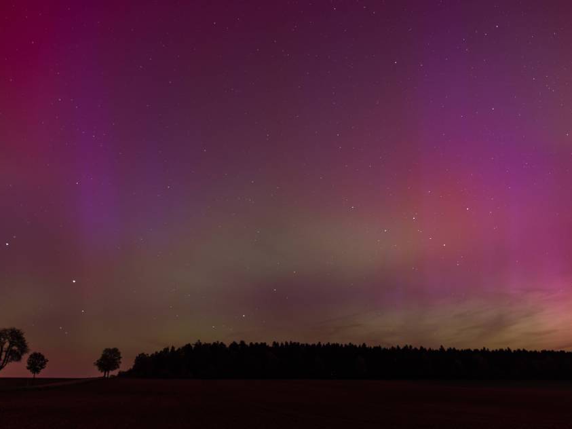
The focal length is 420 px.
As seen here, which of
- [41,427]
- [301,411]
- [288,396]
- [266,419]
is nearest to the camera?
[41,427]

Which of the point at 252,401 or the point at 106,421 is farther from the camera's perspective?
the point at 252,401

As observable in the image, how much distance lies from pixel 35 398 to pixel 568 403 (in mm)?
72920

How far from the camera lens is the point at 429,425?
112 ft

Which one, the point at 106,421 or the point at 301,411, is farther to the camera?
the point at 301,411

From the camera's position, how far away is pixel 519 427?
3468cm

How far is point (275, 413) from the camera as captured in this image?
4096 centimetres

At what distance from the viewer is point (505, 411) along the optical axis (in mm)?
49645

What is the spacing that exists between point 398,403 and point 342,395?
1322cm

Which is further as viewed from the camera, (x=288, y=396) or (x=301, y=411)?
(x=288, y=396)

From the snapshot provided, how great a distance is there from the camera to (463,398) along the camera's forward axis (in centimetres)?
7007

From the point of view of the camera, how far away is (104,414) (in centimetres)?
3791

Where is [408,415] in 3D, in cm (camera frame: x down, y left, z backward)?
(2056, -1239, -4163)

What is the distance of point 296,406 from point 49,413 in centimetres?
2454

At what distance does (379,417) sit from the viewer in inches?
1549

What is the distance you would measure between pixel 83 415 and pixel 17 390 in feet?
128

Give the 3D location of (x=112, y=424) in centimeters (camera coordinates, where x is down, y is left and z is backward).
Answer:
(1594, 1285, -3220)

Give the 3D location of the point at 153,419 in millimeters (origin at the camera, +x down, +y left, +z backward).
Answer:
(17219, 10897, -35384)

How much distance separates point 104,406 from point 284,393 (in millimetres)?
32472

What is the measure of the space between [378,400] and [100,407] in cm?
3776

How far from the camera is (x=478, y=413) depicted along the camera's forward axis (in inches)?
1804

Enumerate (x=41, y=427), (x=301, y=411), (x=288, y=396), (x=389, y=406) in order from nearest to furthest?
(x=41, y=427) → (x=301, y=411) → (x=389, y=406) → (x=288, y=396)

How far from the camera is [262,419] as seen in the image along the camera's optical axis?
117 feet
